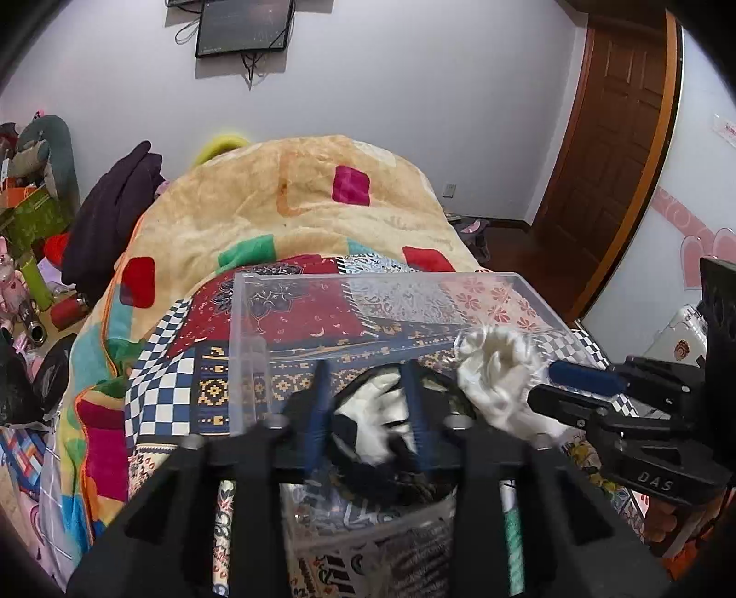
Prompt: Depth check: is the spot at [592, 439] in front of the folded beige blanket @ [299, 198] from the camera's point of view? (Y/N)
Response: Y

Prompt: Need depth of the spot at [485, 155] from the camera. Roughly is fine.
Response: 153 centimetres

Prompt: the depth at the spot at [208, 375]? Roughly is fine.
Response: 19 centimetres

